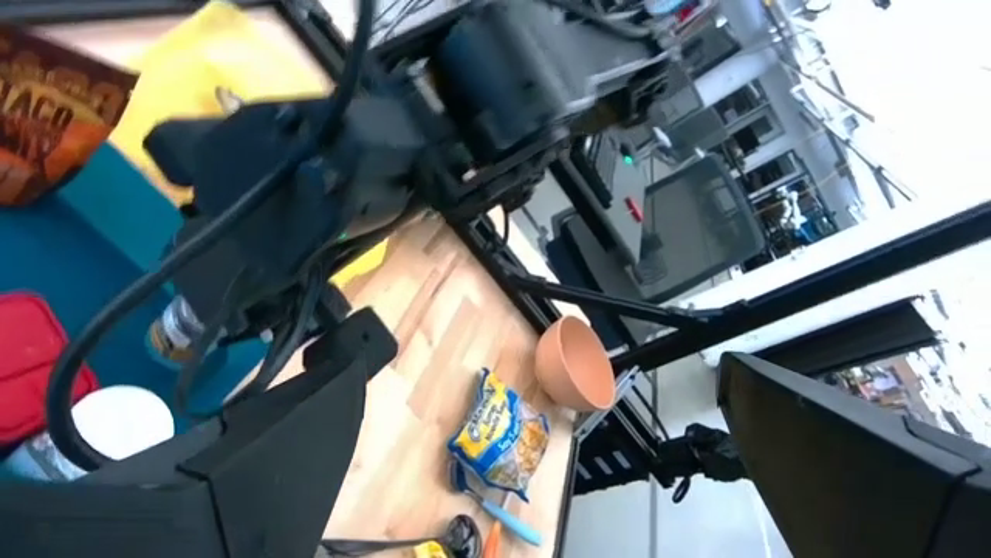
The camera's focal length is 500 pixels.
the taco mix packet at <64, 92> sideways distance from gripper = Left by 269 mm
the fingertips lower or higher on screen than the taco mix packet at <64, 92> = Lower
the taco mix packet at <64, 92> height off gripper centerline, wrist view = Up by 62 mm
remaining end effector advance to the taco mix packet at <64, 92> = 218 mm
